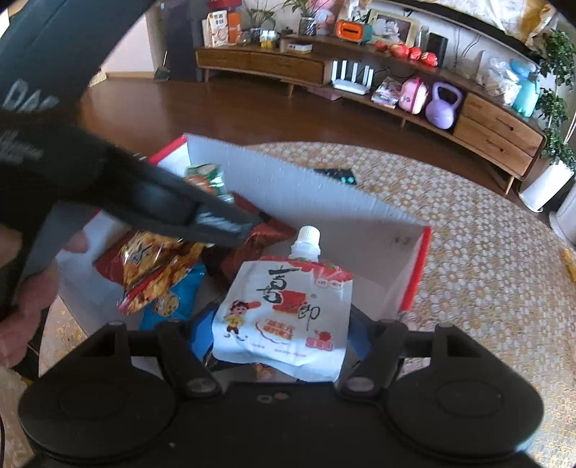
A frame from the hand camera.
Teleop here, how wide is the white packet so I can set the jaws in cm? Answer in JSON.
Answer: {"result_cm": 6.2}
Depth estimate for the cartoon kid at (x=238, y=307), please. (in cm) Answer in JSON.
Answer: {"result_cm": 12.6}
